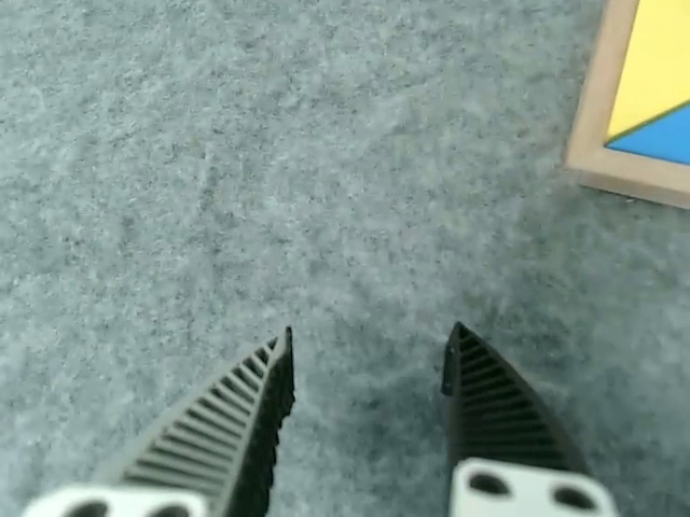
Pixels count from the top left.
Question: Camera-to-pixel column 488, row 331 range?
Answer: 147 millimeters.

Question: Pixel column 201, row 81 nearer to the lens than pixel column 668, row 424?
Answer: No.

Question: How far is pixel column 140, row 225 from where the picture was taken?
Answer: 165 millimeters.

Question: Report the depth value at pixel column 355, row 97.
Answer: 167 millimeters.

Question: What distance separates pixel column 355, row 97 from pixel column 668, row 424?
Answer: 136 millimeters.

